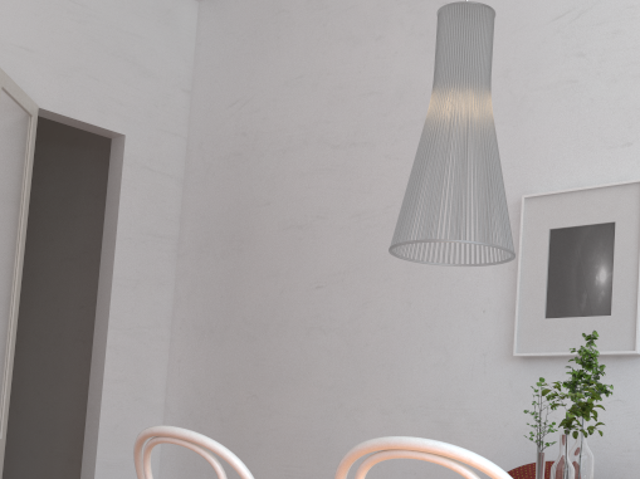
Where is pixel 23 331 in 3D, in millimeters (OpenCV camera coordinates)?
(-1539, 474, 5723)

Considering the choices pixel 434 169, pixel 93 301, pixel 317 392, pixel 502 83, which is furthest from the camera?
pixel 93 301

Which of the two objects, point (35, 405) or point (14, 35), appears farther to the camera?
point (35, 405)

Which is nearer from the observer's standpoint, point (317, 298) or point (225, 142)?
point (317, 298)

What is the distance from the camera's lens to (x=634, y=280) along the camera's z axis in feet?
10.9

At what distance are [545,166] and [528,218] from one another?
7.3 inches

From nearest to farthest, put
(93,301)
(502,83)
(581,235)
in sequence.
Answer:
(581,235), (502,83), (93,301)

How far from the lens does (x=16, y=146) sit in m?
4.27

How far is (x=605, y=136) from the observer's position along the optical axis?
3549 mm

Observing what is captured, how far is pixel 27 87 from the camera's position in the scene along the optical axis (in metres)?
4.47

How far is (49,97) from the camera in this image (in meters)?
4.54

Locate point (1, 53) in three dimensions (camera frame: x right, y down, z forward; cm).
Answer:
(-124, -72, 441)

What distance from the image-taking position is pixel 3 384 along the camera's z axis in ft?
13.8

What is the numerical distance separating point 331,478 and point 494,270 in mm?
993

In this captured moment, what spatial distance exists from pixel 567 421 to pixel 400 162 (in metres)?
2.05

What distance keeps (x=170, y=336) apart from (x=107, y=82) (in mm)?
1113

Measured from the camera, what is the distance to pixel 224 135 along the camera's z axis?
4.86 meters

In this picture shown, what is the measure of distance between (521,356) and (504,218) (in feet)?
3.57

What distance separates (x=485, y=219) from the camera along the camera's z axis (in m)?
2.51

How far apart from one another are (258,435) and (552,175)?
1563 mm

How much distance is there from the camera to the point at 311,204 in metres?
4.41

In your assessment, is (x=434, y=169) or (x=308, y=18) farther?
(x=308, y=18)

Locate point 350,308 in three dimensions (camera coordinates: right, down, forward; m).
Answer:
(0.11, 0.26, 4.15)
